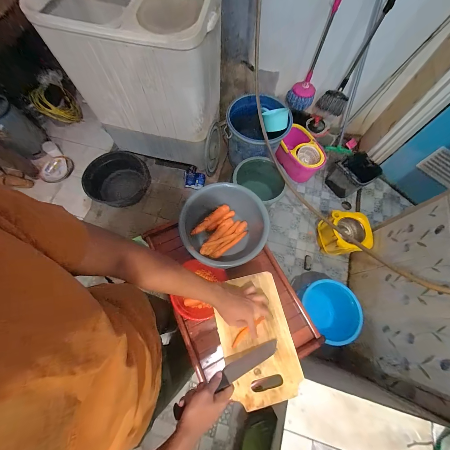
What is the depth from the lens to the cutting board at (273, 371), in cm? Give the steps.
Opposite edges: (240, 277), (272, 405)
True size across the view ~ 34.1 cm
Size in pixels = sqrt((272 - 240)**2 + (405 - 277)**2) = 132 px
Focal length ~ 200 px
Distance from the camera = focal length * true size / size in pixels = 200 * 34.1 / 132 = 51.7 cm
